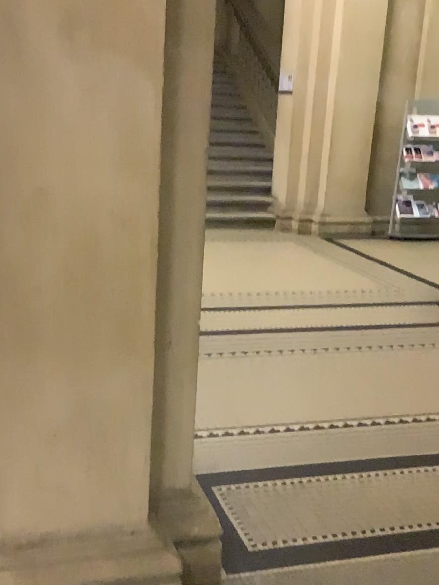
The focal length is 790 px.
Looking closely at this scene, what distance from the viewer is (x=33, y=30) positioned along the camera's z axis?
199 cm

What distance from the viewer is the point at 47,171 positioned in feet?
6.84

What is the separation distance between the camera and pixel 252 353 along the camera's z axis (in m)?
4.97

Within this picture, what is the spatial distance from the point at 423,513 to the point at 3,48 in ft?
7.68

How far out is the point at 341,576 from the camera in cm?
269

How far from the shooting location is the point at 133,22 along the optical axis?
81.1 inches

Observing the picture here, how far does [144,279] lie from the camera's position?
2.23 meters

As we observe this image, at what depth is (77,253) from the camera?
2.16 m

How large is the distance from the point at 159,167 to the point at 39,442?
869 mm

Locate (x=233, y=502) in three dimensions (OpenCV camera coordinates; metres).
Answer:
(0.06, 0.85, 3.17)

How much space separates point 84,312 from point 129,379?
237 mm

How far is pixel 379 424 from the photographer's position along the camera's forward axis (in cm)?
402

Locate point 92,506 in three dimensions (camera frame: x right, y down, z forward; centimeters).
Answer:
(-38, 64, 235)

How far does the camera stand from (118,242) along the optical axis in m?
2.17

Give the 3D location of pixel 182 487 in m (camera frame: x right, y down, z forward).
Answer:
(-0.13, 0.65, 2.63)
